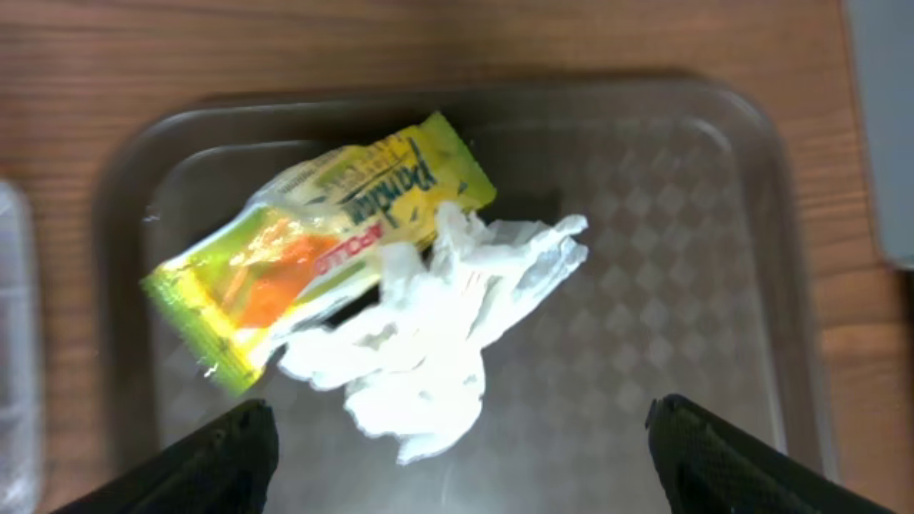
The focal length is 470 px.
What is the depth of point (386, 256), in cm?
17.8
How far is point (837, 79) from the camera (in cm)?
24.8
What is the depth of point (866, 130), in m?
0.25
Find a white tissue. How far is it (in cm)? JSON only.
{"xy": [402, 354], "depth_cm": 18.4}
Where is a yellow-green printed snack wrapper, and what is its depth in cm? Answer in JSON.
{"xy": [287, 264], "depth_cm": 18.2}
